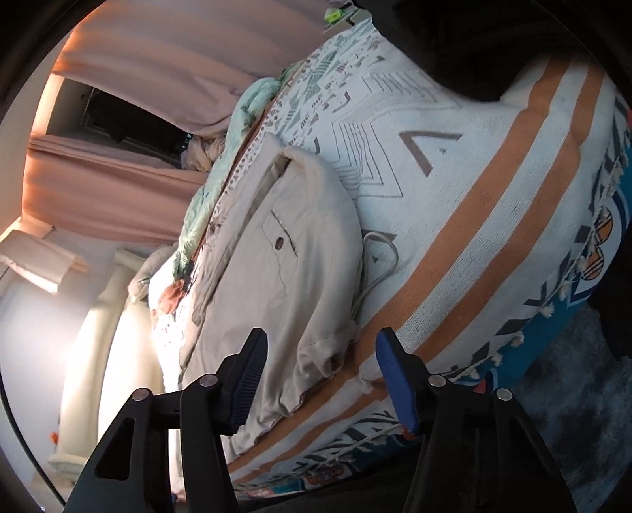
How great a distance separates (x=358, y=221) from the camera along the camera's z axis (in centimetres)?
15.4

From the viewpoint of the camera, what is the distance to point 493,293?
92 millimetres

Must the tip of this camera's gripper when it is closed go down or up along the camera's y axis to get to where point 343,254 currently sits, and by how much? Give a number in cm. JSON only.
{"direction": "up", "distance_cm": 4.6}

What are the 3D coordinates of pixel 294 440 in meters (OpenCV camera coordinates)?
(-0.020, 0.135, 0.160)

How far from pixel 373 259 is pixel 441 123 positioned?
0.333 feet

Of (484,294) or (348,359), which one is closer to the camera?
(484,294)

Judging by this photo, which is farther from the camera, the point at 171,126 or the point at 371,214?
the point at 171,126

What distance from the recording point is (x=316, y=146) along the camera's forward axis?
0.271 m

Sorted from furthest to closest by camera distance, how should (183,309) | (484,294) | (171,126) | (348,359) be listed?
(171,126) > (183,309) > (348,359) > (484,294)

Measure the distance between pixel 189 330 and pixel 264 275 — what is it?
530 mm

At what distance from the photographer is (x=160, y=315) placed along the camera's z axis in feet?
3.448

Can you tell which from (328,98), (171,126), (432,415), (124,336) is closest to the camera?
(432,415)

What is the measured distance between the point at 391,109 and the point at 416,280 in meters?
0.146

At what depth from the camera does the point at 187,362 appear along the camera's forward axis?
55.5 cm

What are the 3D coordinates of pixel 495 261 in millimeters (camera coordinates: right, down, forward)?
(80, -5, 89)

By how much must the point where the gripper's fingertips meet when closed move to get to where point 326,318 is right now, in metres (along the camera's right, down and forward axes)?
(0.003, -0.011, 0.005)

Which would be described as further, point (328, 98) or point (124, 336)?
point (124, 336)

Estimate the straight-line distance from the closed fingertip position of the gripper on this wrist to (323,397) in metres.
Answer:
0.048

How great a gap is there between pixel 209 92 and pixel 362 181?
162.6 centimetres

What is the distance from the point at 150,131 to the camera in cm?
139.8

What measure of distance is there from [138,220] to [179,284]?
87.4cm

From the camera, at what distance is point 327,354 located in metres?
0.130

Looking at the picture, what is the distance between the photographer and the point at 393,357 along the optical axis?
87 millimetres

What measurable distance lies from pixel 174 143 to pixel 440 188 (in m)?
2.181

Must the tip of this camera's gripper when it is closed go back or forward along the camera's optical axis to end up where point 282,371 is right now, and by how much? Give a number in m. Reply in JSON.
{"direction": "forward", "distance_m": 0.027}

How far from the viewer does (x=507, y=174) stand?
3.31 inches

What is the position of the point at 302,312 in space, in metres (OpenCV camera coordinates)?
(-0.011, 0.027, 0.158)
